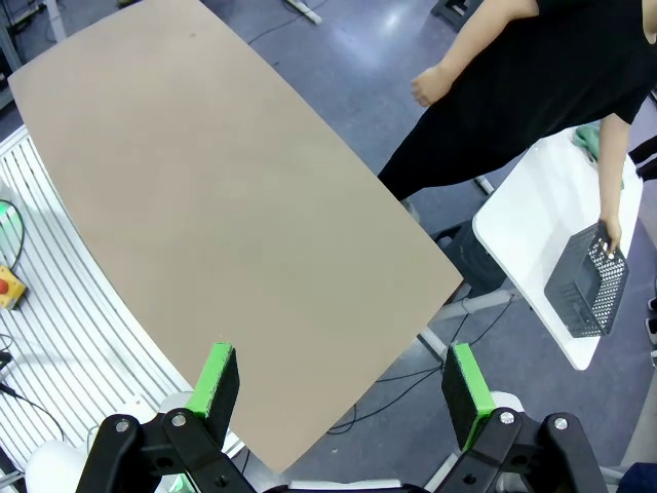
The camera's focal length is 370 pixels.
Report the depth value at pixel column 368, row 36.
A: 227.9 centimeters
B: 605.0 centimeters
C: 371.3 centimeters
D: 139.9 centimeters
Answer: A
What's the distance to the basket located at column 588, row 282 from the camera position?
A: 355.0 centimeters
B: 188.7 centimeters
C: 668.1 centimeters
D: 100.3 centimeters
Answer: D
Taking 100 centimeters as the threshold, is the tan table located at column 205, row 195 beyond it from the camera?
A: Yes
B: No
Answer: B
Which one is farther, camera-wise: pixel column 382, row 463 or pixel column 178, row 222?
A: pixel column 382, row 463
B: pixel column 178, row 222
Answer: A
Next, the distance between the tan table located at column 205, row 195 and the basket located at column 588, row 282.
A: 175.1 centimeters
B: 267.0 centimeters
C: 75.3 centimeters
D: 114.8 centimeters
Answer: D
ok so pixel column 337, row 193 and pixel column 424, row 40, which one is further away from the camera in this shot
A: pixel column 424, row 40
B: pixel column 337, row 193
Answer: A
